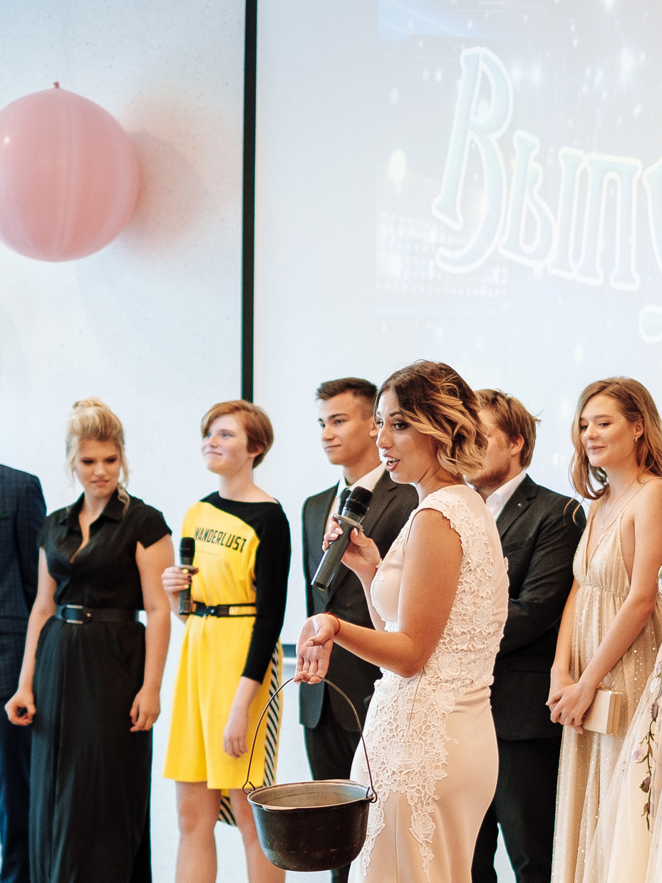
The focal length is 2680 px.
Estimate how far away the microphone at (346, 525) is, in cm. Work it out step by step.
Opposite edges: (364, 486), (319, 590)
Actual size parallel to the image plane ≈ 23.8 cm
Size in the image = √((364 - 319)² + (590 - 486)²) = 113 px
Depth = focal length · actual size / size in the image = 2680 · 23.8 / 113 = 564.5 cm
